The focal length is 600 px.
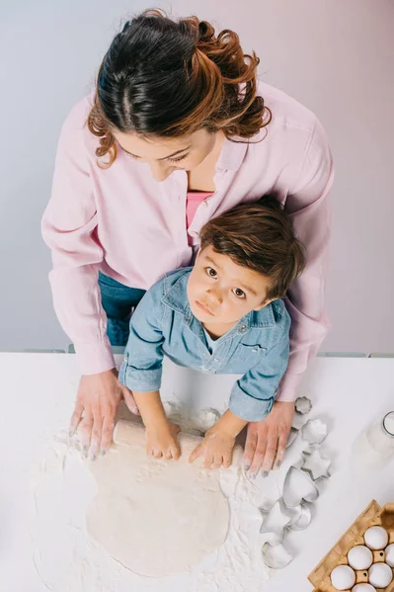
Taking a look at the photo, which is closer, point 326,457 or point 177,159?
point 177,159

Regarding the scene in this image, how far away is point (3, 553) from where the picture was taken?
91cm

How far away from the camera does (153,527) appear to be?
93 centimetres

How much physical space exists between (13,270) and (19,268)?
0.02m

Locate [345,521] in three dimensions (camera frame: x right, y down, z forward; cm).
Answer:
(24, 36, 97)

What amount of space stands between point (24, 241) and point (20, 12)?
2.41 feet

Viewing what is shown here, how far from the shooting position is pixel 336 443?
1028mm

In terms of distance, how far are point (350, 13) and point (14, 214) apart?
4.33 ft

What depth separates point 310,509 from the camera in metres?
0.96

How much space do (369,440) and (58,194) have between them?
0.65m

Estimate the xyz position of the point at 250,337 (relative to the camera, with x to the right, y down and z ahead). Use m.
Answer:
(0.08, 0.06, 0.93)

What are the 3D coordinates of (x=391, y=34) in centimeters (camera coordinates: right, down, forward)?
(68, -91, 207)

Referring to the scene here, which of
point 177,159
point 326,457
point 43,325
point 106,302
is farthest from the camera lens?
point 43,325

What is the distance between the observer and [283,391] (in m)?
1.02

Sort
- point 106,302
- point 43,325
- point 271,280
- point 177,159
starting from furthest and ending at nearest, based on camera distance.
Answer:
point 43,325
point 106,302
point 271,280
point 177,159

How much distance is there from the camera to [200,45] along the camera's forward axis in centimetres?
63

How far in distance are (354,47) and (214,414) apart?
4.97 feet

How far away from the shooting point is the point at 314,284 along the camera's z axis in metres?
0.96

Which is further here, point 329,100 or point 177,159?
point 329,100

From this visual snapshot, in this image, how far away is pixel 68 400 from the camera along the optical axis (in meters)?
1.03

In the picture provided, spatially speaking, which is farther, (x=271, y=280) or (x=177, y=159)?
(x=271, y=280)

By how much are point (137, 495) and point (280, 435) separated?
258mm

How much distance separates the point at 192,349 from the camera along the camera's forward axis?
0.96m
